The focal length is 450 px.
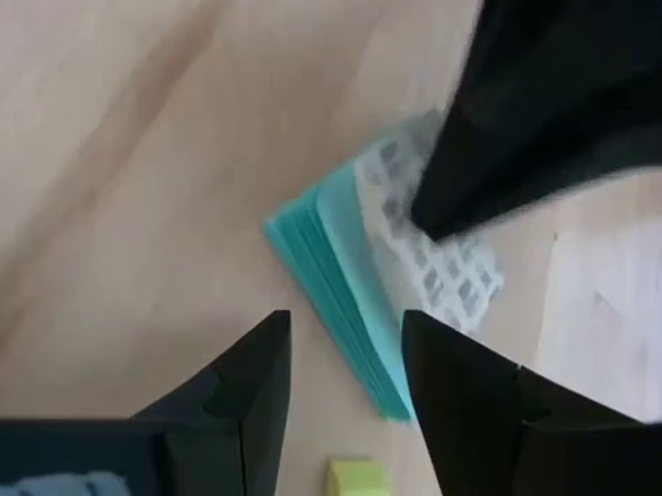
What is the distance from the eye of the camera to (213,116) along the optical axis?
0.404 feet

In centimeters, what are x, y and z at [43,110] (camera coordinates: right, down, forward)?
(-6.5, -3.1, 9.6)

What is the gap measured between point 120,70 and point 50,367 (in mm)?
73

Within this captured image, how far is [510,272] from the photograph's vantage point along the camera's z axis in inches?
8.13

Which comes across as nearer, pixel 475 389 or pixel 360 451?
pixel 475 389

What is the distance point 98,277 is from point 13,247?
0.059ft

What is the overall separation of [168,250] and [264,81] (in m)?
0.06

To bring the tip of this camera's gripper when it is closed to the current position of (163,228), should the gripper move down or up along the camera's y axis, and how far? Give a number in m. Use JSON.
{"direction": "up", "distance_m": 0.024}

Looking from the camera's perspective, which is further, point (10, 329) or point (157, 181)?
point (157, 181)

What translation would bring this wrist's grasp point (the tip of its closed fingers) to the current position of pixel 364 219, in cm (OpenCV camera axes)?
(0.7, -2.8, 2.9)

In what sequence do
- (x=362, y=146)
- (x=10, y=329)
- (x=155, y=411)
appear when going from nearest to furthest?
(x=155, y=411) → (x=10, y=329) → (x=362, y=146)

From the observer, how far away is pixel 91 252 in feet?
0.32

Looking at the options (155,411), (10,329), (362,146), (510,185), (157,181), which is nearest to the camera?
(155,411)

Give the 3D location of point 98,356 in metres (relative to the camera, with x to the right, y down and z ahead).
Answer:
(-0.052, 0.024, 0.096)

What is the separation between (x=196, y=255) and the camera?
0.11 meters

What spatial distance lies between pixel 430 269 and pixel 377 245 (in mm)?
28

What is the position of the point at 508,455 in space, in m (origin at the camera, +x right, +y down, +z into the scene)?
(0.024, 0.029, 0.063)

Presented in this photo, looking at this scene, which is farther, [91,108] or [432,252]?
[432,252]

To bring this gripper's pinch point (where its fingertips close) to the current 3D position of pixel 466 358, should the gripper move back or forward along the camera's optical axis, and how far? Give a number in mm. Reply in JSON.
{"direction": "back", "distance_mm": 31}

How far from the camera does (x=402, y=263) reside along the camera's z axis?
146 millimetres

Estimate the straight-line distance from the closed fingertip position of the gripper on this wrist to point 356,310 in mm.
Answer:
23

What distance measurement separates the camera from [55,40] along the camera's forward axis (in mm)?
100

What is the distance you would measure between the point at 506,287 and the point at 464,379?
140 mm

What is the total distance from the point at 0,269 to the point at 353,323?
9.0cm

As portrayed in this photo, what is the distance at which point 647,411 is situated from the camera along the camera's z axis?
277 mm

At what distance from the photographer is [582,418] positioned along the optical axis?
0.196 feet

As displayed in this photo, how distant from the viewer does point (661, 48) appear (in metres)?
0.10
